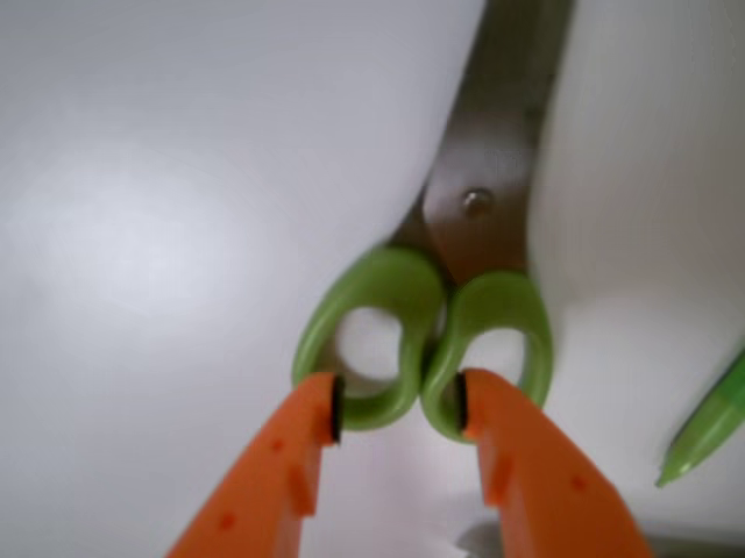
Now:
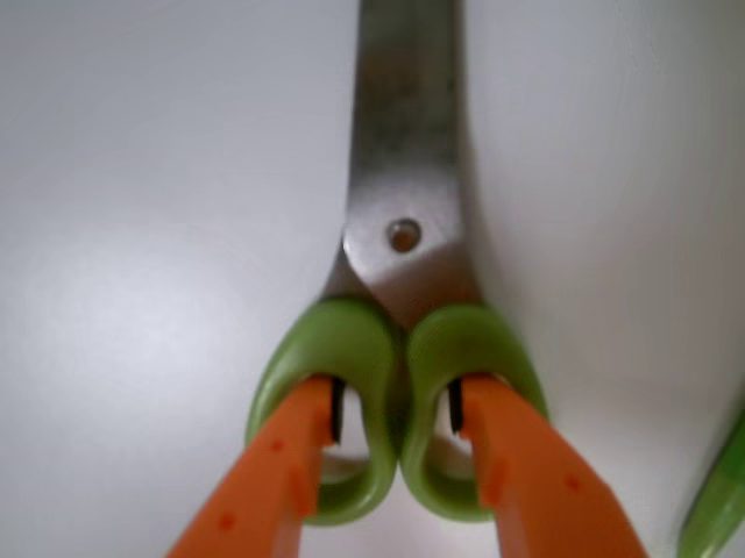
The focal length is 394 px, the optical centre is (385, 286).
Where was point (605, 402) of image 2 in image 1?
[636, 328]
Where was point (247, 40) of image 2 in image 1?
out of view
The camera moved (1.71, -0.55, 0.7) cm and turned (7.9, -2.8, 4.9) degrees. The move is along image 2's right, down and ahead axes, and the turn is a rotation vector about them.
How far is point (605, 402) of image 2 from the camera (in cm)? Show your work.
Match in image 1: (636, 328)
Lens distortion: small
With the camera's turn undone = (636, 328) rotated by (-7.9, 2.8, -4.9) degrees = (675, 363)
Disparity in x = 675 - 605 = 70 px
Pixels from centre = 675 - 385 = 290 px
Depth = (focal length * move right - pixels from centre * move ahead) / disparity = (394 * 1.71 - 290 * 0.7) / 70 = (673.74 - 203) / 70 = 470.74 / 70 = 6.7 cm
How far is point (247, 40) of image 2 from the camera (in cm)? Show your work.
Match in image 1: out of view, so can't triangulate
Estimated depth ≈ 4.8 cm
